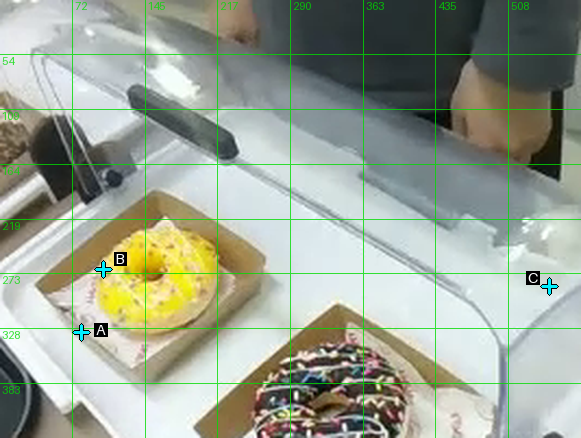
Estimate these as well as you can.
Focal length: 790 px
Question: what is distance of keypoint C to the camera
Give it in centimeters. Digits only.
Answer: 34.2

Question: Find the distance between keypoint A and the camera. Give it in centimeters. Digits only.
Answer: 58.5

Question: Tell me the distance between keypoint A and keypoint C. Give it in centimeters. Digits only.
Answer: 37.4

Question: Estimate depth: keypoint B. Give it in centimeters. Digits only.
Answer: 57.8

